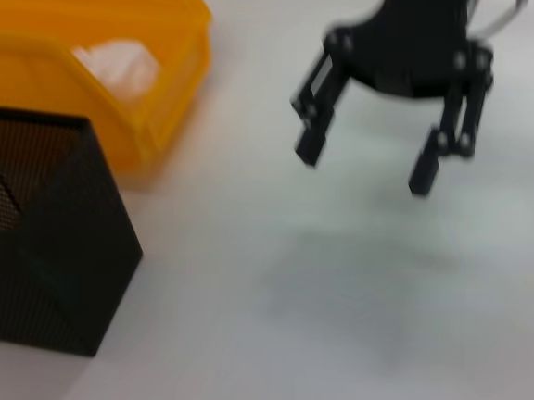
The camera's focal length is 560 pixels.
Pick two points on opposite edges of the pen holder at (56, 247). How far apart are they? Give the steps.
True size ≈ 12.4 cm
Opposite edges: (71, 116), (71, 353)
Size in pixels = 353 - 116 = 237 px
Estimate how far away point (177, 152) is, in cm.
41.3
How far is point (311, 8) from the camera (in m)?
0.55
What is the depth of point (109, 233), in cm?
30.0
